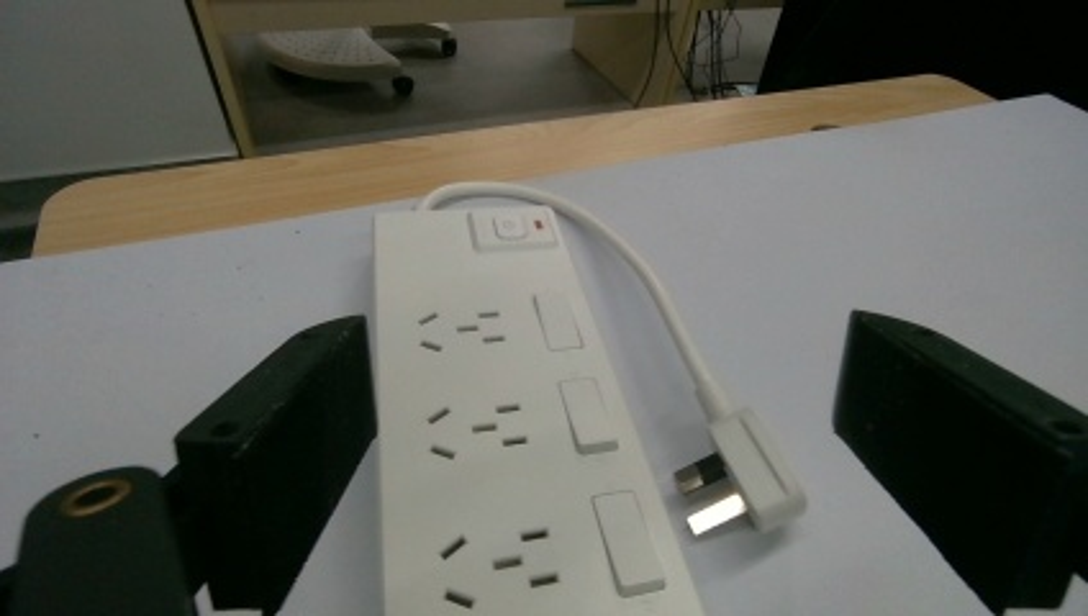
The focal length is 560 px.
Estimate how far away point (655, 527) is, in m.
0.168
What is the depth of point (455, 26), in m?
2.144
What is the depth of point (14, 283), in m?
0.237
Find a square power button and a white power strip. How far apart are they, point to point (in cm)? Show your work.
Square power button: pixel (509, 229), depth: about 25.5 cm
White power strip: pixel (527, 532), depth: about 16.3 cm
Offset in the image plane: about 10.2 cm
Depth offset = 25.5 - 16.3 = 9.2 cm
Total distance = sqrt(offset in the image plane^2 + depth offset^2) = sqrt(10.2^2 + 9.2^2) = 13.7 cm
